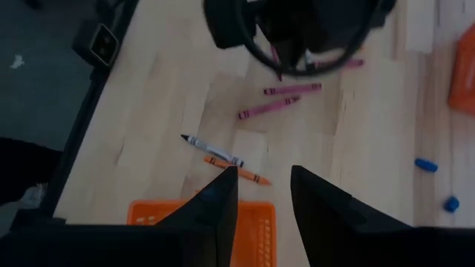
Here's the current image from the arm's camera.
To reach the black-tipped crayon located at (211, 150), the hand has to go left.
The black-tipped crayon located at (211, 150) is at a depth of 0.319 metres.
